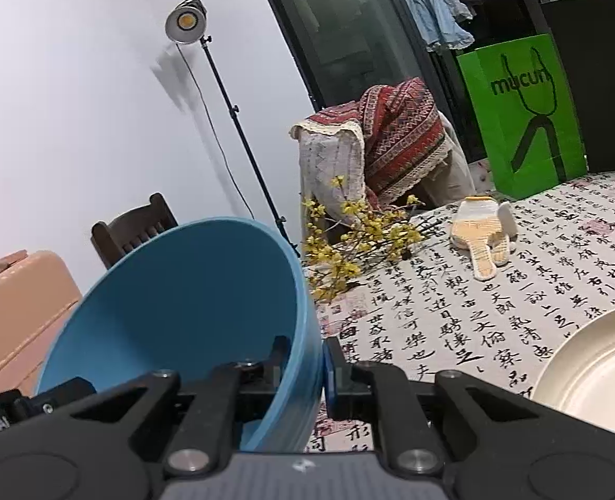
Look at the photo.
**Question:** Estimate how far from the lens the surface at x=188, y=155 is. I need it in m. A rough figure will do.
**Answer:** ~1.8 meters

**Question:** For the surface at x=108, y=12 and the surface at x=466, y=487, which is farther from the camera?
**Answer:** the surface at x=108, y=12

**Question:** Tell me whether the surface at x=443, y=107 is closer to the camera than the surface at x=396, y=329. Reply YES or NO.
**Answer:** NO

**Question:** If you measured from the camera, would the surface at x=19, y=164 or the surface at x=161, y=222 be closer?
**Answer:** the surface at x=19, y=164

